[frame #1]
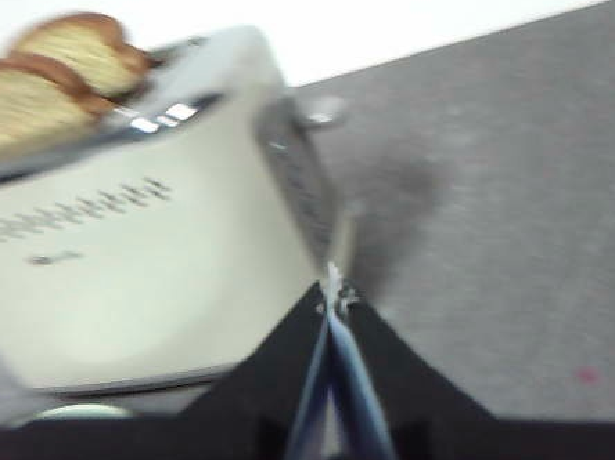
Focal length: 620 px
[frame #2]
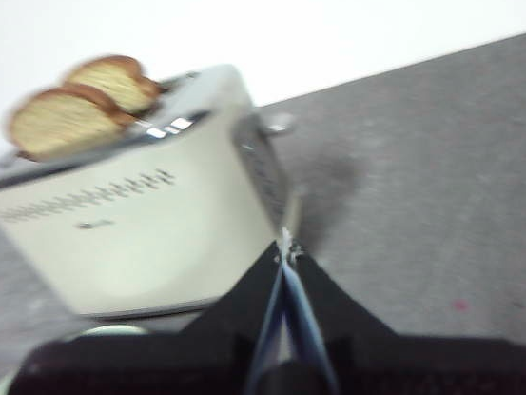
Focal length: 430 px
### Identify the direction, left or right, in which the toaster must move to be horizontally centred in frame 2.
right

